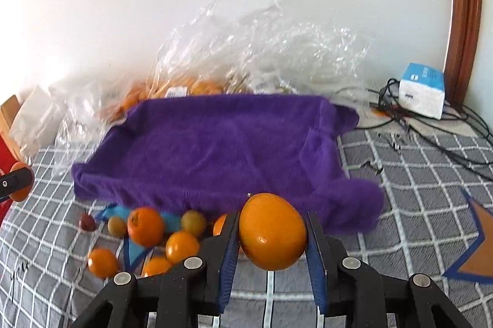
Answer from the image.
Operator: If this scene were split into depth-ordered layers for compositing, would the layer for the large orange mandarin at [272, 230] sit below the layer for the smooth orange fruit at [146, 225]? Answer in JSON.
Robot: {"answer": "no"}
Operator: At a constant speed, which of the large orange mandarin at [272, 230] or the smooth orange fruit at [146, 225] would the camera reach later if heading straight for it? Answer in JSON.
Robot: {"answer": "the smooth orange fruit"}
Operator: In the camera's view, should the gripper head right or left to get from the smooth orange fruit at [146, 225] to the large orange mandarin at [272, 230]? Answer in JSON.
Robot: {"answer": "right"}
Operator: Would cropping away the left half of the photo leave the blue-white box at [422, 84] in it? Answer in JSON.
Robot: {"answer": "yes"}
